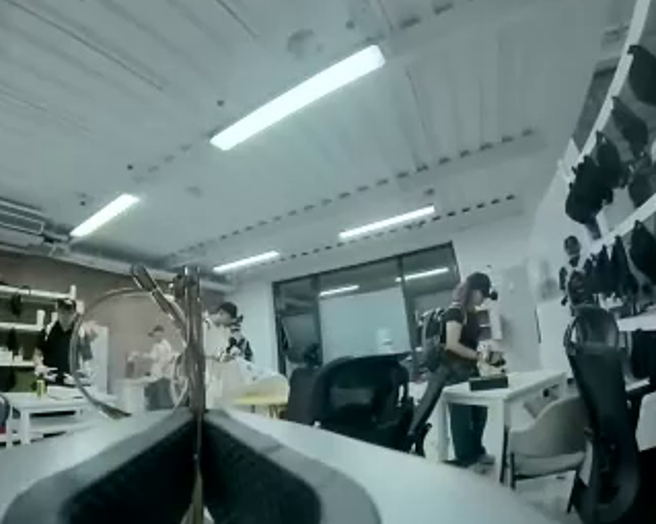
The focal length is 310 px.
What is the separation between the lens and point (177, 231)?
3995 mm

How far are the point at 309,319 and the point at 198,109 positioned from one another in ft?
12.441

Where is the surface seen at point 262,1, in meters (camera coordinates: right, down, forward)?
(-0.239, -1.438, 1.409)

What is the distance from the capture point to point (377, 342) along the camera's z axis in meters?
4.928

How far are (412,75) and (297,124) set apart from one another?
968 millimetres

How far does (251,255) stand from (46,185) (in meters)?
2.951

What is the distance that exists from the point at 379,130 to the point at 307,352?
6.613 feet

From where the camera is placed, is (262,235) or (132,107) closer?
(132,107)

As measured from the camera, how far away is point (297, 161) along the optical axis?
118.80 inches

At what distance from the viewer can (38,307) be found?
8.509 feet

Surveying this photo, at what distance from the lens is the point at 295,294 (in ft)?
17.405

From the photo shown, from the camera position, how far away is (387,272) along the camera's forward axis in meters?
5.066

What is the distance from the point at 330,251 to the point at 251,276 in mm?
1394

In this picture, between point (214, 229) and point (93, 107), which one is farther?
point (214, 229)

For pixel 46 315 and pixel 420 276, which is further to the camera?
pixel 420 276

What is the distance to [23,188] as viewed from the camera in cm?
212.3

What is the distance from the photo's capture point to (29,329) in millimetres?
2281

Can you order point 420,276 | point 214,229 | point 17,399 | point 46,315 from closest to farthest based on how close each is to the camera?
1. point 17,399
2. point 46,315
3. point 214,229
4. point 420,276

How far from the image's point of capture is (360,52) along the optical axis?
59.52 inches

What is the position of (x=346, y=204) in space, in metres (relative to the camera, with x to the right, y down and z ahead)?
(0.239, -0.700, 3.925)

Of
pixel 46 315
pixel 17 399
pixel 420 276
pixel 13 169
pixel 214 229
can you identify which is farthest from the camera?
pixel 420 276

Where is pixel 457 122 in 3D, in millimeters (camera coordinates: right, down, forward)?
(1257, -1251, 2878)

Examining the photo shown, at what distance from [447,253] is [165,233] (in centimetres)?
418.7
